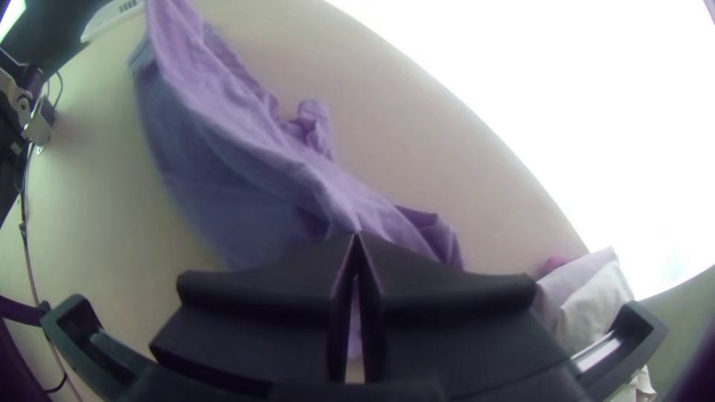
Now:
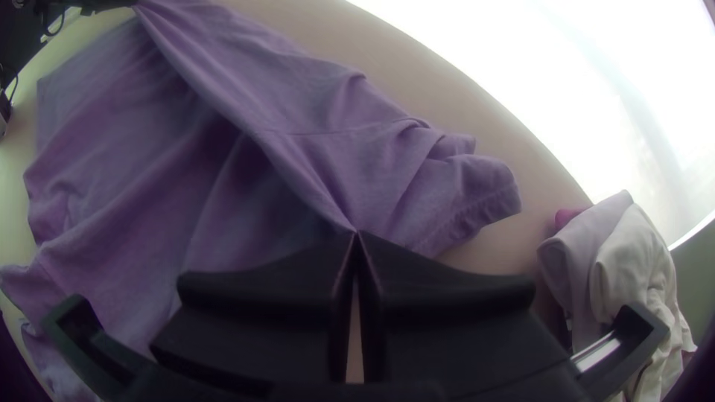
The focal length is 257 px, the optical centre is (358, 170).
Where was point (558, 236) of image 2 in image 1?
[540, 282]
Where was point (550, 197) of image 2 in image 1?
[546, 245]
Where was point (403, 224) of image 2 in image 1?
hidden
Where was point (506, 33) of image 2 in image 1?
[535, 83]
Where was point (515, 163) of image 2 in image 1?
[521, 217]
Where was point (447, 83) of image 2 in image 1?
[477, 143]
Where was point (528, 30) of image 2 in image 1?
[556, 81]
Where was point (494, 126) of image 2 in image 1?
[510, 184]
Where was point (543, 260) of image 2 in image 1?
hidden
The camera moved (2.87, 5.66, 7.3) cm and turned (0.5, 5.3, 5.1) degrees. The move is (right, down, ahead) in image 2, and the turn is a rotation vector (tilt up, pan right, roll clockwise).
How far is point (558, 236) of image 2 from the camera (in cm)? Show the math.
Same point in image 1: (540, 282)
Lens distortion: too large to triangulate
Depth ≈ 16.3 cm
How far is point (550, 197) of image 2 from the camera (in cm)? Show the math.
Same point in image 1: (546, 245)
Lens distortion: too large to triangulate
Depth ≈ 24.0 cm
